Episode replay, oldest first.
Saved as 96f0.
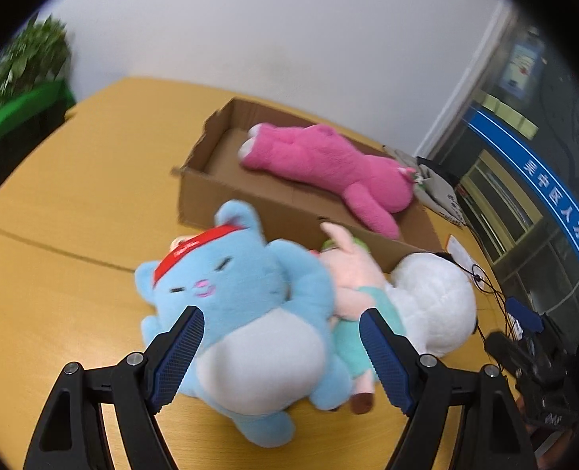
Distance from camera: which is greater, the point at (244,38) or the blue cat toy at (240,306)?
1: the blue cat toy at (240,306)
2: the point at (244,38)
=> 2
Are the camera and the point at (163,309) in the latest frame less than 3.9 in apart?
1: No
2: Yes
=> 1
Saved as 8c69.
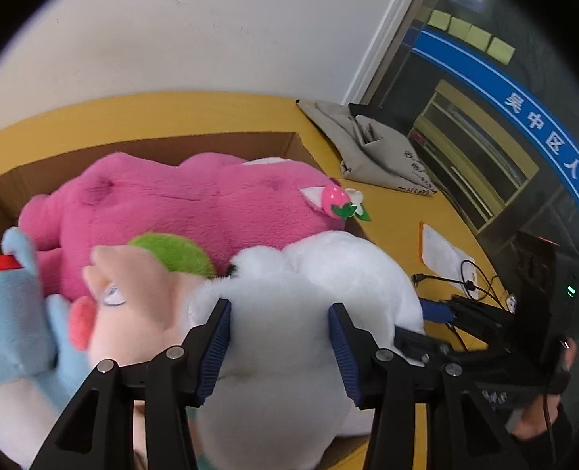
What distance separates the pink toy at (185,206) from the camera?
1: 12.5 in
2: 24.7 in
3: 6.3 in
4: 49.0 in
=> 3
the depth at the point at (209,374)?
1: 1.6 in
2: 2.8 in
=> 2
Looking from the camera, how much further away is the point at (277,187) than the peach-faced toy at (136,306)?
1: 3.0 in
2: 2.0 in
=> 1
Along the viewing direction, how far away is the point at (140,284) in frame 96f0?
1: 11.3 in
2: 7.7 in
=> 2
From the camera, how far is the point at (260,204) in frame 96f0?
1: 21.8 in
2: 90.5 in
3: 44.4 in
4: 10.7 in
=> 4
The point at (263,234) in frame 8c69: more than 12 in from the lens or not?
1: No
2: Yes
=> 1
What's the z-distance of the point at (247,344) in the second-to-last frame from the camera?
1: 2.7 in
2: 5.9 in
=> 2
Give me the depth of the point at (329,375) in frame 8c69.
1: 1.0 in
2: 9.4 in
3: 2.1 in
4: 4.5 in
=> 4
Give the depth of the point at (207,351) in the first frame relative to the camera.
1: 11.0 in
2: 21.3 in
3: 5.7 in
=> 3
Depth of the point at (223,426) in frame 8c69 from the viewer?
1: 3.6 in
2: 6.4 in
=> 1
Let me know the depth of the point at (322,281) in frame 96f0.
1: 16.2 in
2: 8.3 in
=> 2
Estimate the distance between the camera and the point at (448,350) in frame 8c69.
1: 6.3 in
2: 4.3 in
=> 2
